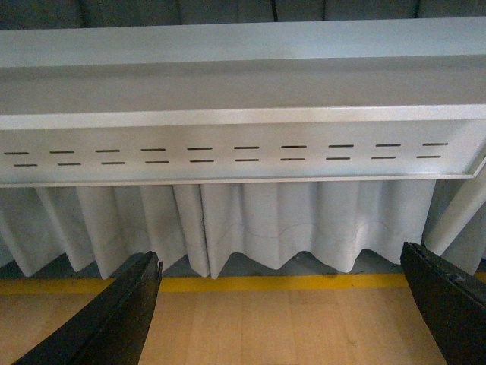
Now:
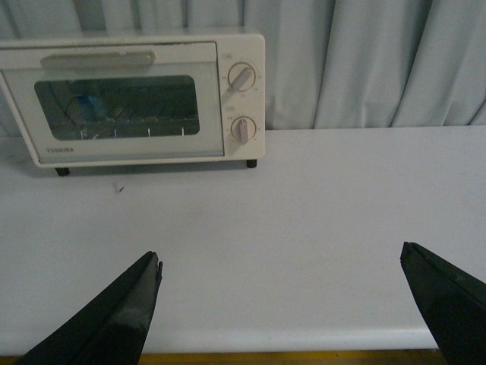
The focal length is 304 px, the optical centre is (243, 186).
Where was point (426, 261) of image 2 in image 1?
on the gripper
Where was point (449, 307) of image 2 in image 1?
on the gripper
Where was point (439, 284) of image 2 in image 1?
on the gripper
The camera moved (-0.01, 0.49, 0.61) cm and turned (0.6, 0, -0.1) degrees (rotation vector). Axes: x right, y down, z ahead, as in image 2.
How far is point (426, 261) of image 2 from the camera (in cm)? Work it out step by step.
In image 1: it moves with the camera, so can't triangulate
Estimated depth ≈ 8.7 cm
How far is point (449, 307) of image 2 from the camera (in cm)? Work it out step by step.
In image 1: it moves with the camera, so can't triangulate
Estimated depth ≈ 7.9 cm
